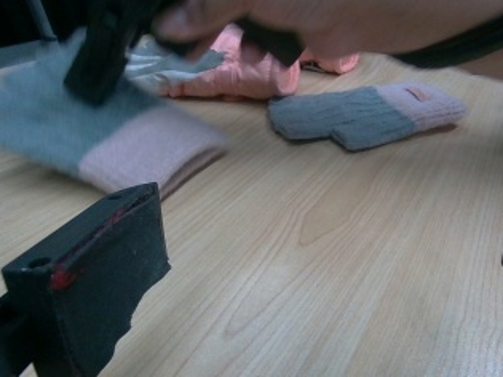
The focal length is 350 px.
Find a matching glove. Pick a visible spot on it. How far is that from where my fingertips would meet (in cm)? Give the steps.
Where the fingertips would meet: at (331, 208), depth ~ 11.4 cm
Matching glove: at (363, 114), depth ~ 29.0 cm
Ahead = object depth - fingertip depth = 29.0 - 11.4 = 17.6 cm
Right of the fingertips ~ 4.2 cm
Down from the fingertips ~ -6.7 cm
Total distance = sqrt(ahead**2 + right**2 + down**2) = sqrt(17.6**2 + 4.2**2 + (-6.7)**2) = 19.3 cm
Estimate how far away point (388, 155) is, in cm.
25.7
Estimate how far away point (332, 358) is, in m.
0.133
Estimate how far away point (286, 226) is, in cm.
19.4
